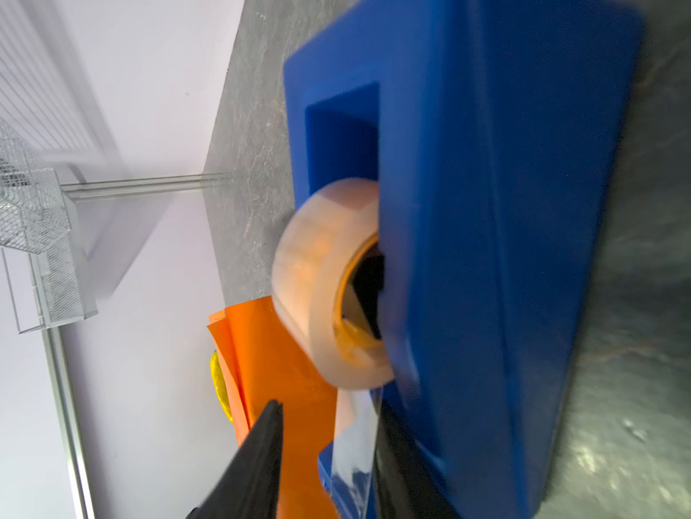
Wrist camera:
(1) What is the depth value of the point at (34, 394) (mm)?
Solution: Roughly 630 millimeters from the viewpoint.
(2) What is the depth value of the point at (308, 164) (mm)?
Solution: Roughly 78 millimeters from the viewpoint.
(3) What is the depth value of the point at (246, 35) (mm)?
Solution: Roughly 281 millimeters from the viewpoint.
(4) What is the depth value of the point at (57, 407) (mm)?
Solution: Roughly 637 millimeters from the viewpoint.
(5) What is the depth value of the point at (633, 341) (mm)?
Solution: Roughly 84 millimeters from the viewpoint.
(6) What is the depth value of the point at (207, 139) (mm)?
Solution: Roughly 598 millimeters from the viewpoint.
